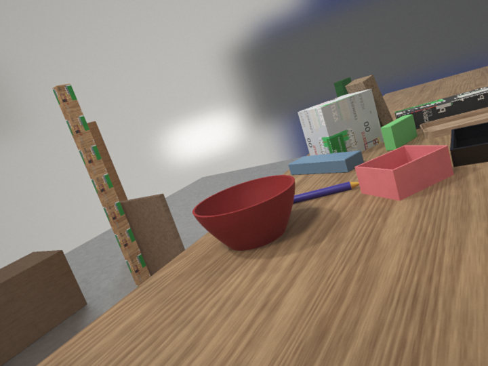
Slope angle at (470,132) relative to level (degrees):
90
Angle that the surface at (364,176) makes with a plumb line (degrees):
0
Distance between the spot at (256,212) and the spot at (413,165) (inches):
6.4
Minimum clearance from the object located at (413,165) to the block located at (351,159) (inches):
3.5
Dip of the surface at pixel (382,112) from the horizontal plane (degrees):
90
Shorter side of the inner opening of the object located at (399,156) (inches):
2.2
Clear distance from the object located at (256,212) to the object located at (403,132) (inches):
8.9
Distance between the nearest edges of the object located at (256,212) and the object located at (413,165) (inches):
2.9
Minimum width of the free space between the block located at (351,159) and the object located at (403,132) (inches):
2.1
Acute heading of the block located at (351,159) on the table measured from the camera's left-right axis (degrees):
52
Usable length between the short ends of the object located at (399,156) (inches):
2.7
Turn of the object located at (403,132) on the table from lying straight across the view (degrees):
38
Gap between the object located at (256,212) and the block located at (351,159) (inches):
5.4
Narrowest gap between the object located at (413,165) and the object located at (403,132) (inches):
4.7
